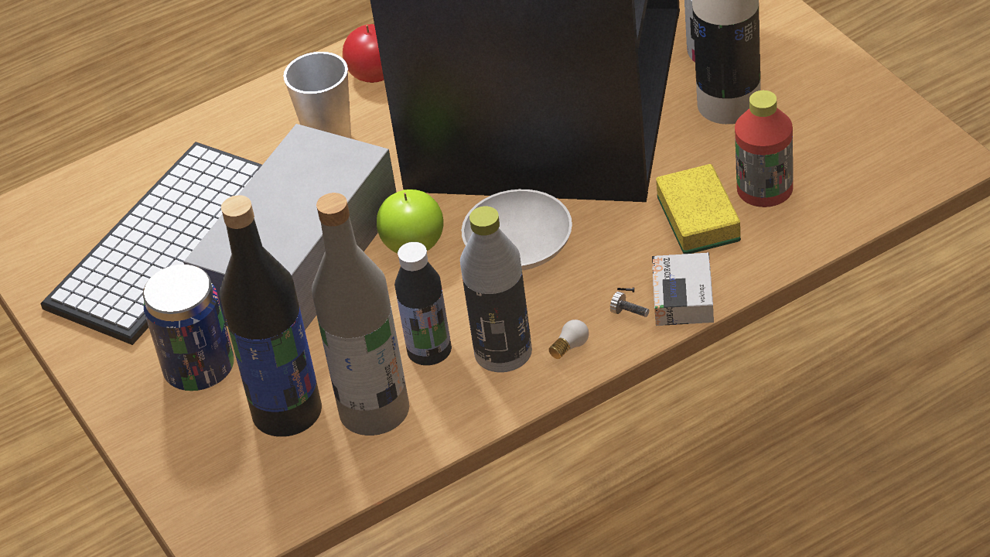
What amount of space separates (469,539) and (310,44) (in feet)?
3.816

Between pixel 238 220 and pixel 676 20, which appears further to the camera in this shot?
pixel 676 20

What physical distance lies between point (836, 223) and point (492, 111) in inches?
16.01

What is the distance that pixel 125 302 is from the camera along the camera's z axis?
8.351 ft

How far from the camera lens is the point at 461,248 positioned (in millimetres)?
2577

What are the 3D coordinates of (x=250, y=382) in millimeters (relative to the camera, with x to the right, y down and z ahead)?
(-253, 108, 2351)

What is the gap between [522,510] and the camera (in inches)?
125.54

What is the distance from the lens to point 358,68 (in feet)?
9.064

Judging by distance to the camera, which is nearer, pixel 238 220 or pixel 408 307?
pixel 238 220

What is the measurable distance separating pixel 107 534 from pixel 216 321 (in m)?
0.917

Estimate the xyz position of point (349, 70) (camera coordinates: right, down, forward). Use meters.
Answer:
(-0.179, -0.255, 2.779)

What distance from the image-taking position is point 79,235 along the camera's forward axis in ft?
8.717

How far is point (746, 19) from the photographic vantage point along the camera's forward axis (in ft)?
8.459

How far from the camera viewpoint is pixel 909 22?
3859 millimetres

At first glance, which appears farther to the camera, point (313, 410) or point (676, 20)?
point (676, 20)

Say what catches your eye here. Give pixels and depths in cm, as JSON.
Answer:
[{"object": "jar", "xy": [187, 327], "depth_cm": 238.5}, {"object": "bolt", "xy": [623, 304], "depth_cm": 246.8}]

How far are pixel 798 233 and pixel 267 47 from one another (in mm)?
1662

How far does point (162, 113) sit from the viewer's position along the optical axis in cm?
388.6
